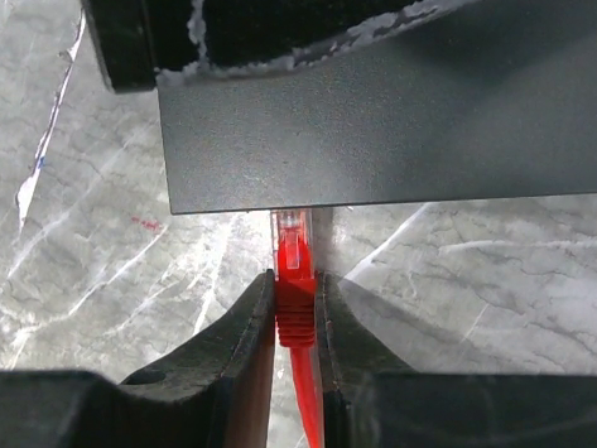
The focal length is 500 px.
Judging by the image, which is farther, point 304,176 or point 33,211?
point 33,211

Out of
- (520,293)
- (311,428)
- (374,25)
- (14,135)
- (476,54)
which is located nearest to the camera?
(374,25)

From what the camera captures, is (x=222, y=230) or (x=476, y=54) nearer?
(x=476, y=54)

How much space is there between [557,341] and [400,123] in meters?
0.07

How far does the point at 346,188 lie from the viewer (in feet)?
0.42

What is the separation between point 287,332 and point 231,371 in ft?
0.23

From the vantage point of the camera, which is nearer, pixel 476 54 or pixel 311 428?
pixel 476 54

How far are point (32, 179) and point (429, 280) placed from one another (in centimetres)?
14.5

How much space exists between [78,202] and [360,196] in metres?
0.11

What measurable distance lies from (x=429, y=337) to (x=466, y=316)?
13 millimetres

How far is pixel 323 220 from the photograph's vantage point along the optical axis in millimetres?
151

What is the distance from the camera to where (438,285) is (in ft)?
0.47

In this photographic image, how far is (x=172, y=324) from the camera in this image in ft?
0.56

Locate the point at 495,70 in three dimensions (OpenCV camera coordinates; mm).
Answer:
(46, -36, 114)

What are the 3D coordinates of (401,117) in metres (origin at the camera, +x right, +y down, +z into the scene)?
(0.025, -0.026, 0.122)

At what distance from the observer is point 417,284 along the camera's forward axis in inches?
5.68

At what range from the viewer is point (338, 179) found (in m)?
0.13

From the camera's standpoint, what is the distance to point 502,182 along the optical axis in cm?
11.8

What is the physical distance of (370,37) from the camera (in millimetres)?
62

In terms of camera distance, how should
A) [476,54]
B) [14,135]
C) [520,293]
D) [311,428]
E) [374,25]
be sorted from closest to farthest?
[374,25]
[476,54]
[520,293]
[311,428]
[14,135]

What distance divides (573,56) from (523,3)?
0.65 inches

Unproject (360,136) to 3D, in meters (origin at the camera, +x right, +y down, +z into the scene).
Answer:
(0.016, -0.022, 0.125)

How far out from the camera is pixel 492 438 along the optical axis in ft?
0.10
